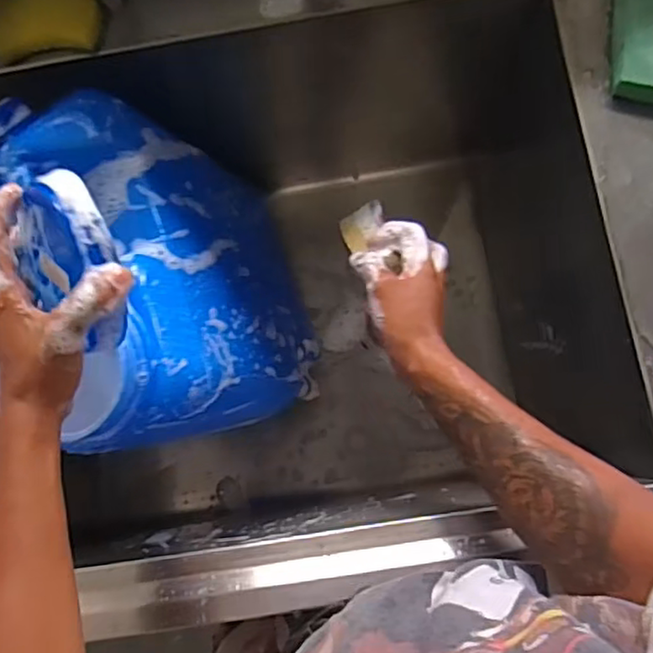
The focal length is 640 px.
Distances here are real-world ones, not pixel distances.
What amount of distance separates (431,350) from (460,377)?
30 millimetres

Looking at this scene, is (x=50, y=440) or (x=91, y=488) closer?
(x=50, y=440)

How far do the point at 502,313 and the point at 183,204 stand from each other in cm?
50.7

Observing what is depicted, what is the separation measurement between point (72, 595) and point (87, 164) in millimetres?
373

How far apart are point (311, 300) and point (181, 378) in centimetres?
45.8

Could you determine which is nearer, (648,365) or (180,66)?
(648,365)

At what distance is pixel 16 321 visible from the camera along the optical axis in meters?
0.404

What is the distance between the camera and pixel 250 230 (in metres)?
0.760

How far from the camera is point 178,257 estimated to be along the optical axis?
1.894ft

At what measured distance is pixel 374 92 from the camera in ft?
3.946

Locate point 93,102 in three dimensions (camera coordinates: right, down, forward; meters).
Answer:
(-0.212, -0.203, 0.577)

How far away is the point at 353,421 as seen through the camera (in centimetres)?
93.1

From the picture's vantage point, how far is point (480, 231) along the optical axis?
951 mm

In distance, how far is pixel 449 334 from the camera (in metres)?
0.909

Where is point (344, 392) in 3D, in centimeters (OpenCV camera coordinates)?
(2.4, 9.8, 92.9)

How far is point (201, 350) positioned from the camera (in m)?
0.553

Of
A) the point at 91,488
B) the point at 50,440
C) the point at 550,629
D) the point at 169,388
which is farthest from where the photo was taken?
the point at 91,488

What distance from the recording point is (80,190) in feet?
1.333

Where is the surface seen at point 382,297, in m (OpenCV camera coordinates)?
(0.043, -0.022, 0.505)

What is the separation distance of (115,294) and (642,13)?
499mm

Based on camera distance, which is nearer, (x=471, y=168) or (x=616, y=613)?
(x=616, y=613)

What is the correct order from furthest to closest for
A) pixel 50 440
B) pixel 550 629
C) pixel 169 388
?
pixel 169 388, pixel 50 440, pixel 550 629
